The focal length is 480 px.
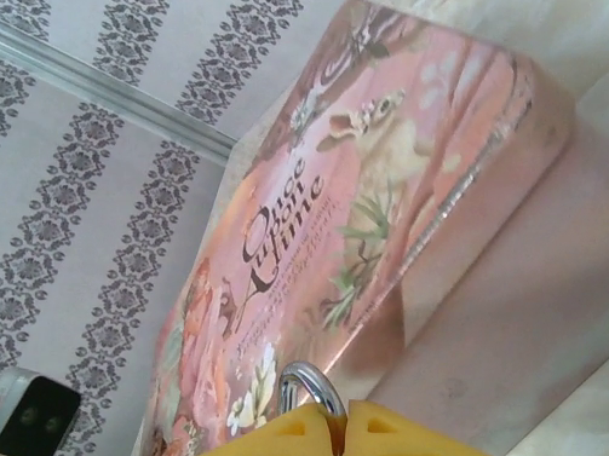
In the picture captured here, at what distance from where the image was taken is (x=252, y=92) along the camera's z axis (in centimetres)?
73.3

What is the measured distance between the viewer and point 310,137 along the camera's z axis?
202mm

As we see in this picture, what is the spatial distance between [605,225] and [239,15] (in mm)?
585

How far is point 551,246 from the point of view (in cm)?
11.2

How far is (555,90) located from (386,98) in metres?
0.062

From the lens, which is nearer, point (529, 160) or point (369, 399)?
point (529, 160)

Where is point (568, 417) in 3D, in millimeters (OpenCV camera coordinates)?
(84, 61, 145)

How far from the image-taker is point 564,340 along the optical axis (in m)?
0.130

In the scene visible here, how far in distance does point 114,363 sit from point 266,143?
567mm

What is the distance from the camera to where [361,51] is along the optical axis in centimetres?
18.9

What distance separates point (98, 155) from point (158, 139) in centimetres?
10.0

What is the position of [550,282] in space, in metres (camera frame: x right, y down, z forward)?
(0.063, 0.014, 0.117)

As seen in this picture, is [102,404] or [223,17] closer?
[223,17]

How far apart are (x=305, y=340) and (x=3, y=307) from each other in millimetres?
665

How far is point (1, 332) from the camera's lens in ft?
2.132

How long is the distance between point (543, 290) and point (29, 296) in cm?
71.7

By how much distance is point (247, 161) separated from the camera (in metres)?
0.668

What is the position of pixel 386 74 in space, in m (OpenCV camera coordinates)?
(0.028, -0.051, 0.159)

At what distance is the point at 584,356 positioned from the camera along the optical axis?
0.137 metres

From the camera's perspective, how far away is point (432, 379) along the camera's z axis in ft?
0.415

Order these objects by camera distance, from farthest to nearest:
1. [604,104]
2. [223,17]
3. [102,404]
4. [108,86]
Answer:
[108,86]
[102,404]
[223,17]
[604,104]

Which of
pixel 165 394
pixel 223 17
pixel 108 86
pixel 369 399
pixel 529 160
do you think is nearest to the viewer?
pixel 529 160

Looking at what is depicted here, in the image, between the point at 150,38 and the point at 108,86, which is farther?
the point at 108,86
